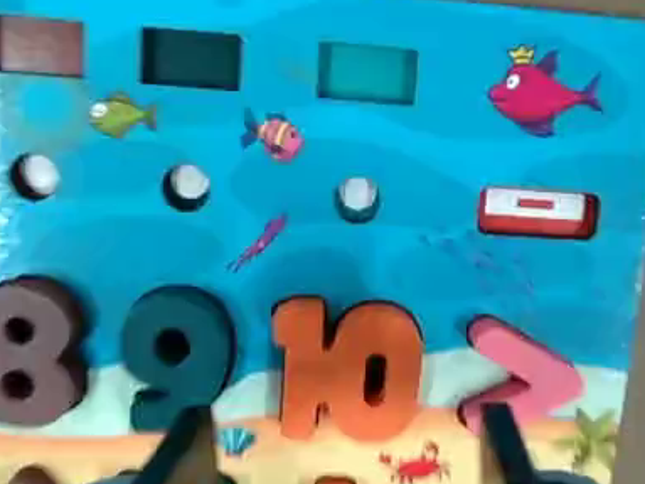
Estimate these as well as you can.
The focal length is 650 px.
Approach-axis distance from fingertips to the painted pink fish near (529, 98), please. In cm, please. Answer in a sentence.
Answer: The remaining forward travel before the fingers are even with the painted pink fish near (529, 98) is 2.7 centimetres.
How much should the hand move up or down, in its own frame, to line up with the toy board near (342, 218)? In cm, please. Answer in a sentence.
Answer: For the arm to point straight at the toy board near (342, 218), its up/down shift in the gripper frame is 4.6 centimetres up.
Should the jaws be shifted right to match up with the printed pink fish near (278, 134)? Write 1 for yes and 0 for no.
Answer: 0
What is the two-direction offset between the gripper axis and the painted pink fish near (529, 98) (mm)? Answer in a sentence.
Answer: The in-plane displacement from the gripper axis to the painted pink fish near (529, 98) amounts to 46 millimetres right and 78 millimetres up.
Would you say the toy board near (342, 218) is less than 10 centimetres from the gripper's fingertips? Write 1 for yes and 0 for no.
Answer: 1
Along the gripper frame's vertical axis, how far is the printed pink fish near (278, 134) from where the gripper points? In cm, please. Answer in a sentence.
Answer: The TCP, moving up or down in the gripper frame to center on the printed pink fish near (278, 134), needs to go 6.8 centimetres up.
